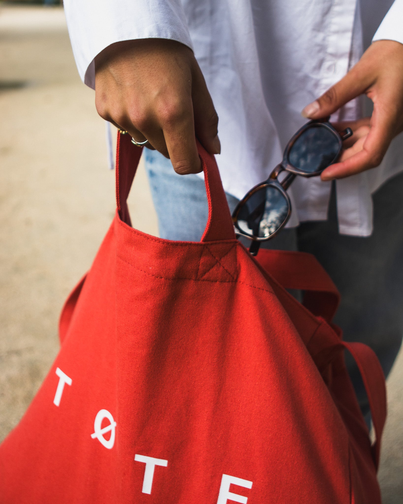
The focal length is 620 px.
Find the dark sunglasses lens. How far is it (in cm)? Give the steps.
Pixel: (314, 149)
Endpoints: (292, 165), (335, 134)
Apparent size = √((335 − 292)² + (165 − 134)²) = 53 px
Actual size ≈ 4.6 cm
Depth = focal length × actual size / apparent size = 620 × 4.6 / 53 = 53.8 cm
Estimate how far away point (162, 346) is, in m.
0.446
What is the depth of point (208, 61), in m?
0.537
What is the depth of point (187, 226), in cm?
58.1
